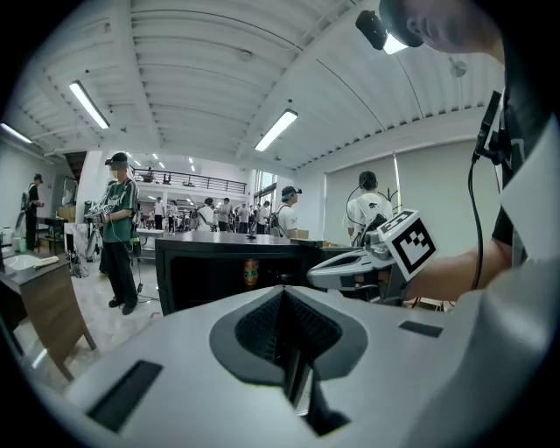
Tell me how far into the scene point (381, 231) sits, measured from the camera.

Around 17 cm

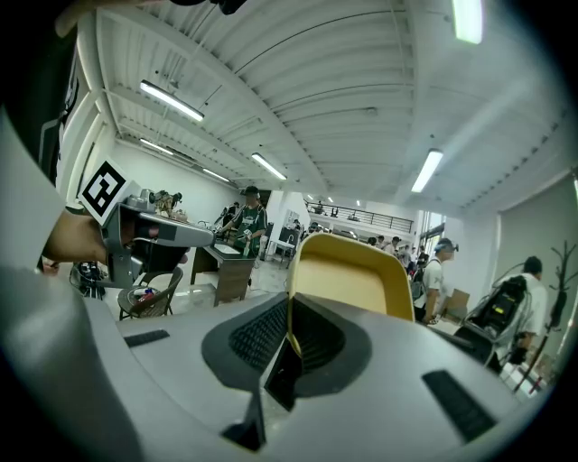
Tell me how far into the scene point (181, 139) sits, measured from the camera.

Around 287 cm

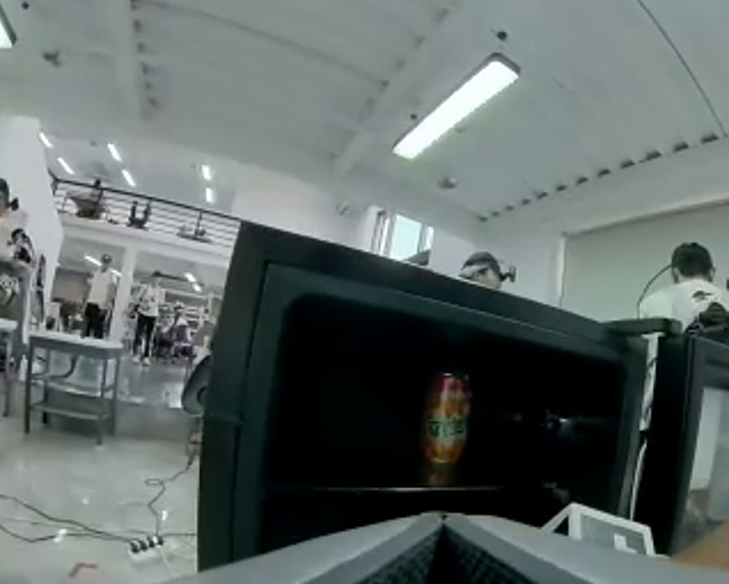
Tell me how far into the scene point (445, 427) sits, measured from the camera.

Around 37 cm

